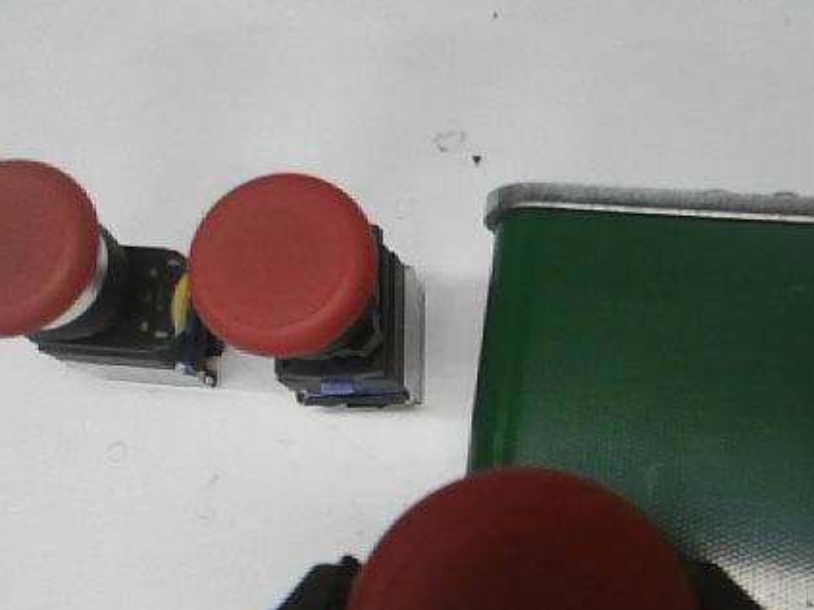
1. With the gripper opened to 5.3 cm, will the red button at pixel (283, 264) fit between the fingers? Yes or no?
yes
